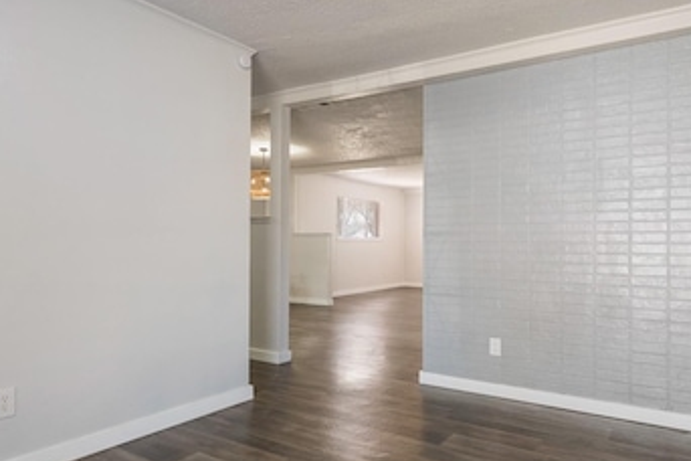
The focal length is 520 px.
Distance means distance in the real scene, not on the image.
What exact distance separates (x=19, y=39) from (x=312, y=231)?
7.53m

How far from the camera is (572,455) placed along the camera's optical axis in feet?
8.62

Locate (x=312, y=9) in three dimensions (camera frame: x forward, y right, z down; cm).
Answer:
(295, -19, -125)

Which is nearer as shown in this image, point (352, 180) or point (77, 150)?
point (77, 150)

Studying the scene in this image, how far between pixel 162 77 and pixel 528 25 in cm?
220

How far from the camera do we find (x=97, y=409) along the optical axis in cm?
273

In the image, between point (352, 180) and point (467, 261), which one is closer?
point (467, 261)

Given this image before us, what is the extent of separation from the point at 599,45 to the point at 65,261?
10.7 ft

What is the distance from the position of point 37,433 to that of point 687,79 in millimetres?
3937

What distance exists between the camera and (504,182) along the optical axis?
11.9 feet

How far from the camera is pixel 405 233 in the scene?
12.6 metres

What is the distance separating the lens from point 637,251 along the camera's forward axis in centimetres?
313

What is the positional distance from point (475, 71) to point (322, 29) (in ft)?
3.81

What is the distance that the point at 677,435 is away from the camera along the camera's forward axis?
2878 mm

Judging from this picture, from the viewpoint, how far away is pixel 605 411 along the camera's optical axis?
3204mm

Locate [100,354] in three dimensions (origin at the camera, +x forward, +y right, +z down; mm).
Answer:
(2739, -1279, 648)

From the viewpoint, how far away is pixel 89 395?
2.70 metres

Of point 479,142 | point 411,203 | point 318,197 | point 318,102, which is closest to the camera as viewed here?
point 479,142

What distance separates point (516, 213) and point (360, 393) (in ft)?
5.52

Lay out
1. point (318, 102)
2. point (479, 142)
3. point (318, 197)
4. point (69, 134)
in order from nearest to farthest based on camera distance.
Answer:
point (69, 134), point (479, 142), point (318, 102), point (318, 197)

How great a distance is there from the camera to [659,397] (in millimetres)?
3044

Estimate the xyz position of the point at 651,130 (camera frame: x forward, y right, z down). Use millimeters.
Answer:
(3090, 1837, -601)

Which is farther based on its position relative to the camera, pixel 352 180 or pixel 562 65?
pixel 352 180
